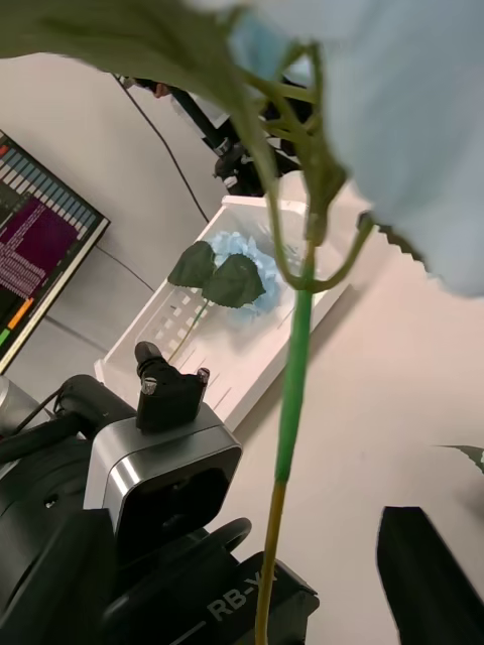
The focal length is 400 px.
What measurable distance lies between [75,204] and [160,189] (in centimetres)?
42.0

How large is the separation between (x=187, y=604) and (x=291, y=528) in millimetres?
275

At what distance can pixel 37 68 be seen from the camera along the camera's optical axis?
5.275 feet

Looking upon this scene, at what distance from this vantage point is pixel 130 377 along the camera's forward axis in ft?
2.203

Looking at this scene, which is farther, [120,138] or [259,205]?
[120,138]

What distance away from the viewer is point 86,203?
188.4 centimetres

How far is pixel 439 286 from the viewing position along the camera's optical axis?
40.9cm

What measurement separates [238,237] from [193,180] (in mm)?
1563

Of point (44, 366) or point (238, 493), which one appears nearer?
point (238, 493)

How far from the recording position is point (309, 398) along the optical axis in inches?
17.89

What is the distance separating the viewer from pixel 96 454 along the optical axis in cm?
11.2

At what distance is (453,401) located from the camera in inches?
13.19

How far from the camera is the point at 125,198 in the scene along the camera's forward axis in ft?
6.447

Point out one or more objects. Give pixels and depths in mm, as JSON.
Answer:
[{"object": "monitor", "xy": [34, 256], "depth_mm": 1778}]

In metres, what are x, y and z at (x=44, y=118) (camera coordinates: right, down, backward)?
(-0.831, -0.891, -1.699)

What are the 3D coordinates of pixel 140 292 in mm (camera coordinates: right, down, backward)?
(-526, -171, -2175)

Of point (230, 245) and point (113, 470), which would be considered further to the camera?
point (230, 245)

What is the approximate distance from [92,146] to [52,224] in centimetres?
40.2
